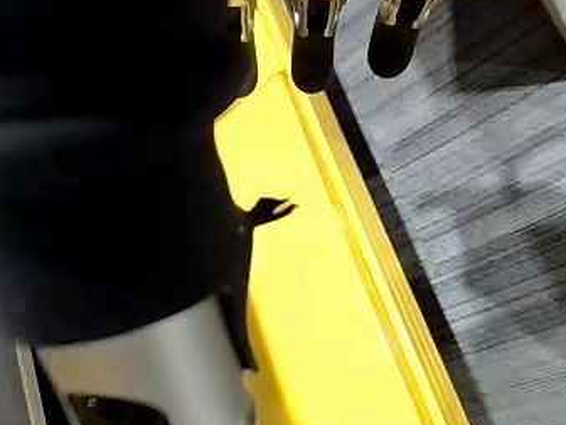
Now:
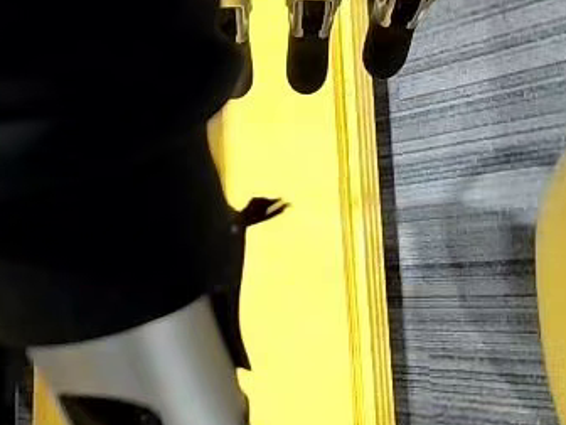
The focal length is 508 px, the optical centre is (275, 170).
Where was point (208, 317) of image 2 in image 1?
on the gripper
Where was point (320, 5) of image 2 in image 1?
on the gripper
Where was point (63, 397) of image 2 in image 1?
on the gripper
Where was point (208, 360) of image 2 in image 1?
on the gripper
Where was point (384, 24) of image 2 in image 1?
on the gripper
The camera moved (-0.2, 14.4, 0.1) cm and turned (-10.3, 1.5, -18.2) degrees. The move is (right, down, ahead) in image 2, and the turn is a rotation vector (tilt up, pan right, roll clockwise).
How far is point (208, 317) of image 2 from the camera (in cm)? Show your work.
Same point in image 1: it moves with the camera, so can't triangulate
Depth ~ 7.0 cm
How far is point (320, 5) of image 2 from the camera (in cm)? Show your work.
Same point in image 1: it moves with the camera, so can't triangulate
Depth ~ 14.3 cm
